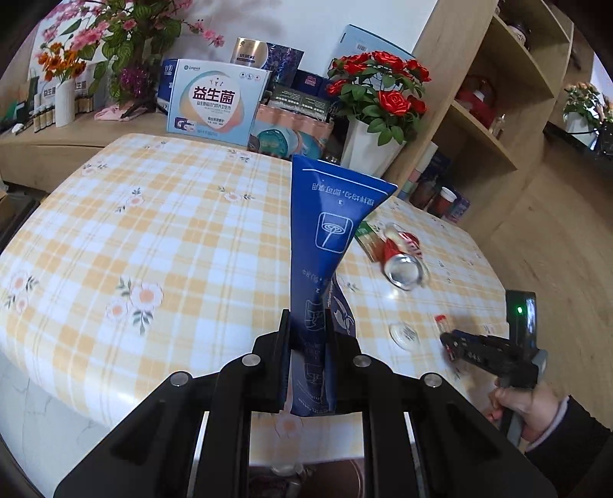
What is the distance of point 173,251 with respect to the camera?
10.33 inches

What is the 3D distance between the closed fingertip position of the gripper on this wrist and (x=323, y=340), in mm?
37

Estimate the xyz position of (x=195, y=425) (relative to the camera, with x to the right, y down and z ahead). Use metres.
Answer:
(-0.034, 0.053, 0.053)

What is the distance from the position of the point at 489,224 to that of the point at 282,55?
0.952 m

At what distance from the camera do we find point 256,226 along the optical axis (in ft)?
1.144

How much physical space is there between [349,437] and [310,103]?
0.777 meters

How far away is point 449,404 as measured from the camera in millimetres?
48

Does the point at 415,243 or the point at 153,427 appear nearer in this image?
the point at 153,427

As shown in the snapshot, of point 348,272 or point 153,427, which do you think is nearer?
point 153,427

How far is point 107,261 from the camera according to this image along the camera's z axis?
21.1 centimetres

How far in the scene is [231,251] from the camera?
0.297 meters

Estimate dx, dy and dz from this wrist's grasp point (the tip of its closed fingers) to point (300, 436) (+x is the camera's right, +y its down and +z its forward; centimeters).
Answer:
(-0.4, 13.3, 4.0)

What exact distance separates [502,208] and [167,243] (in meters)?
1.032

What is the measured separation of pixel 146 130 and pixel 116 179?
1.219 feet

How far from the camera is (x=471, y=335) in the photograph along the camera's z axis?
282 mm

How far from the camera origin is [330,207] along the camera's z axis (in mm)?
78

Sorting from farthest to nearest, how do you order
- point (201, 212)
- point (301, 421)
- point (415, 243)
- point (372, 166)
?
point (372, 166) > point (415, 243) > point (201, 212) > point (301, 421)

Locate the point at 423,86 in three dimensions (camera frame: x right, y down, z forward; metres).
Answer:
(0.371, -0.529, 0.529)

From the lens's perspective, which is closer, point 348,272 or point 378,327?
point 378,327

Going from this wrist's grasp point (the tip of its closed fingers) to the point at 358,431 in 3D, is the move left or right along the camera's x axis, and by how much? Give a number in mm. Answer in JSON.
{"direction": "right", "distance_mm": 55}

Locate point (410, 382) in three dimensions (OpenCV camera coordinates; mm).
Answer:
(35, 42, 64)

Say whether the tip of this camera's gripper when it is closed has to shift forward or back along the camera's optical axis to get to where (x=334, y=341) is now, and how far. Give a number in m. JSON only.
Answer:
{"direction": "back", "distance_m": 0.045}

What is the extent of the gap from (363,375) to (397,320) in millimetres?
278

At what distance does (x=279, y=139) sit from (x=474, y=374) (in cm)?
66.0

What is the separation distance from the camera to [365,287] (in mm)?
338

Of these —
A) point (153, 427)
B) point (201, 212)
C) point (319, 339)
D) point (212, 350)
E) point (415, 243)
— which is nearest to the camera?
point (153, 427)

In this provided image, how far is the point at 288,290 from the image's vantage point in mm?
286
